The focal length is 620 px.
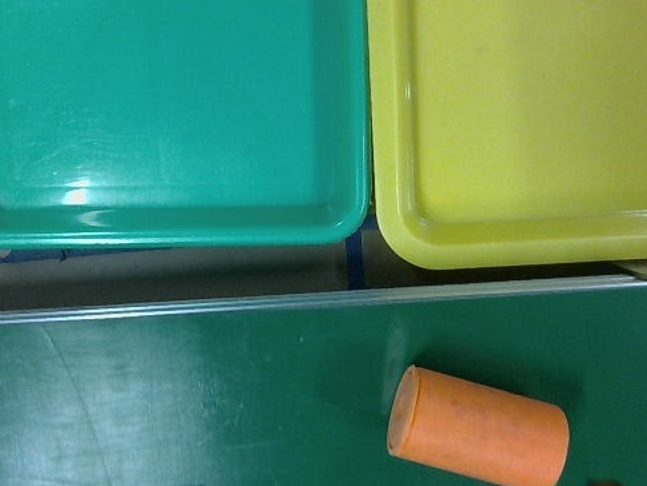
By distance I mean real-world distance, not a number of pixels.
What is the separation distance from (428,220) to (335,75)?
0.335 ft

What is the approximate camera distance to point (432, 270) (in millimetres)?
384

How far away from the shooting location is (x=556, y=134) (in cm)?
37.1

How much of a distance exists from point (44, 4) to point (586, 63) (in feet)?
1.040

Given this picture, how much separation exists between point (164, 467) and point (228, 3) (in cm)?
26.5

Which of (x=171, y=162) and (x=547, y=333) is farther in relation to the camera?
(x=171, y=162)

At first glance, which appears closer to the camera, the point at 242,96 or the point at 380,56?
the point at 380,56

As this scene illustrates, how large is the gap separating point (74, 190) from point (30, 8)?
0.347 ft

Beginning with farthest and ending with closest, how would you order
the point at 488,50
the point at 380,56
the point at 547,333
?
the point at 488,50
the point at 380,56
the point at 547,333

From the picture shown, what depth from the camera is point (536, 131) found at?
371 mm

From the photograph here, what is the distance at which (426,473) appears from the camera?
13.26 inches

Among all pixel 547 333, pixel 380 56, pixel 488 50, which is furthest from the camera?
pixel 488 50

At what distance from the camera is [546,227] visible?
0.367 m

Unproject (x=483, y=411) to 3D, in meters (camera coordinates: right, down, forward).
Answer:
(0.080, 0.085, 0.306)

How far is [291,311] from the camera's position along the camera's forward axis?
32.4 centimetres

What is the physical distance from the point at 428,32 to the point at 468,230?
11.7 cm

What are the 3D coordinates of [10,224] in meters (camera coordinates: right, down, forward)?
(-0.187, -0.011, 0.377)

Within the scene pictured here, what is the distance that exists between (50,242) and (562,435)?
0.301 metres

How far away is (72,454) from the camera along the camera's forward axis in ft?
1.113

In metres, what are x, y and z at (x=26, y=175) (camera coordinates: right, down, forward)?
(-0.180, -0.041, 0.385)

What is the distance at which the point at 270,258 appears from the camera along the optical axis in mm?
390

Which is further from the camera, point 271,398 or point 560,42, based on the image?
point 560,42

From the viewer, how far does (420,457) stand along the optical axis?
1.005 ft
